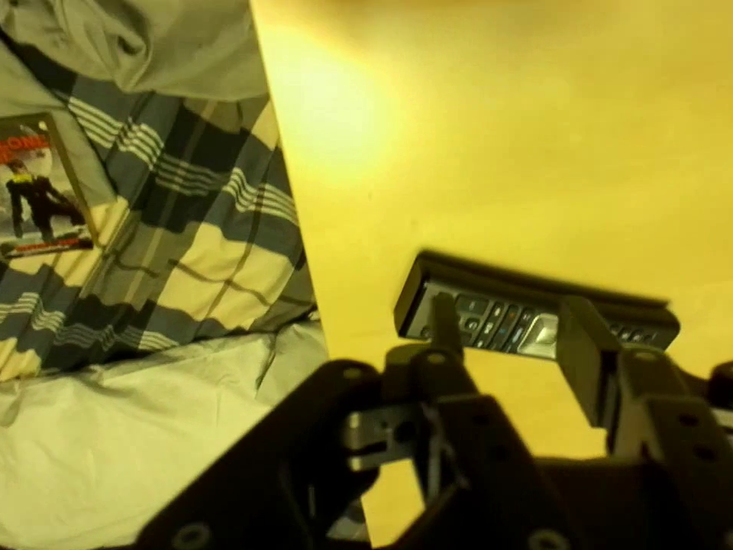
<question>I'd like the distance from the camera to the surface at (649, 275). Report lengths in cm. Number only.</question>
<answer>36</answer>
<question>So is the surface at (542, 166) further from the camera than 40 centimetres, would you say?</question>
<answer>nope</answer>
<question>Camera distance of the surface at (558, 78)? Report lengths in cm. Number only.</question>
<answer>28</answer>
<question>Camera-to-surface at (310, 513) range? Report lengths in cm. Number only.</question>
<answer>10</answer>
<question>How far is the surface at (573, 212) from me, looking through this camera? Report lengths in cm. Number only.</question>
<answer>33</answer>
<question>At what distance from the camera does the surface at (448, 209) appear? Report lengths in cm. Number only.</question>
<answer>32</answer>
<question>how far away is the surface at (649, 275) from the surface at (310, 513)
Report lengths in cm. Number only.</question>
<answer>33</answer>
